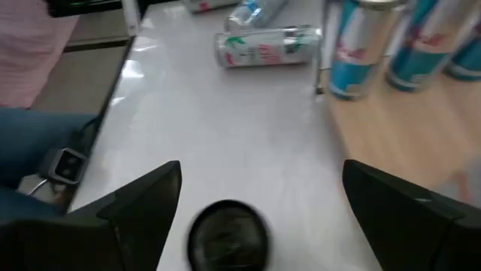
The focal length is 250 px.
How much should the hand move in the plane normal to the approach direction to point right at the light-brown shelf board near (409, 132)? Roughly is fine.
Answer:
18 cm right / 4 cm down
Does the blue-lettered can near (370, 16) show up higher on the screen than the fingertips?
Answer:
yes
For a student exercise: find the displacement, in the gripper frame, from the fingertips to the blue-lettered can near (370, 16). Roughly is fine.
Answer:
10 cm right / 8 cm up / 13 cm forward
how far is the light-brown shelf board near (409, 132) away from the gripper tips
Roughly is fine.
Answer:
25 cm
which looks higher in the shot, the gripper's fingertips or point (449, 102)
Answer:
point (449, 102)
